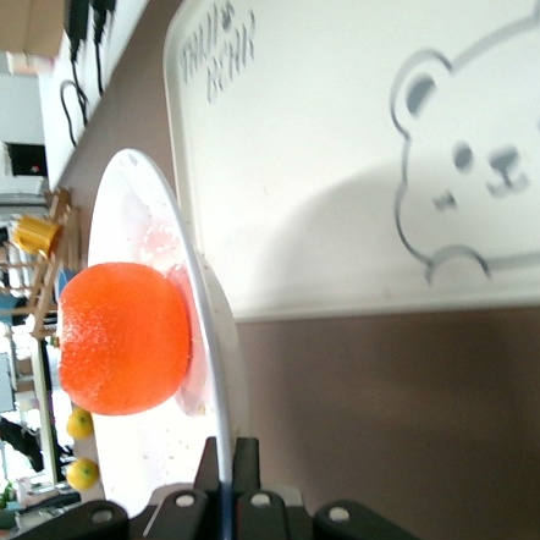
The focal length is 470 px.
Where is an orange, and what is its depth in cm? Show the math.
Position in the image: (124, 317)
Endpoints: (124, 263), (124, 413)
Size in pixels = 413 - 263 = 150 px
Physical size: about 6.8 cm
Depth = focal length * physical size / size in pixels = 470 * 6.8 / 150 = 21.3 cm
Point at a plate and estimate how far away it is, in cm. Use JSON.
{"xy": [150, 448], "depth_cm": 26.9}
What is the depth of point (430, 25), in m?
0.20
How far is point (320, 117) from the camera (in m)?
0.27
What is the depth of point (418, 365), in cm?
22.9
